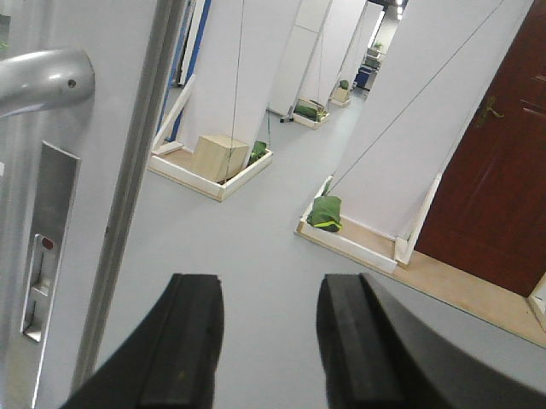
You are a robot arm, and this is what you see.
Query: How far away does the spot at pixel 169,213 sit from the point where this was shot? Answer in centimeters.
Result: 227.2 centimeters
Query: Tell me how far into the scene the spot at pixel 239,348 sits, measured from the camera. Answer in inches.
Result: 60.3 inches
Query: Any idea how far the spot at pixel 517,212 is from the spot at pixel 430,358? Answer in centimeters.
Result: 292.8 centimeters
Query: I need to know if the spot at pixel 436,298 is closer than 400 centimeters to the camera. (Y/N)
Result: Y
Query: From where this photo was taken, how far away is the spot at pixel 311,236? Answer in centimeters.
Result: 249.7 centimeters
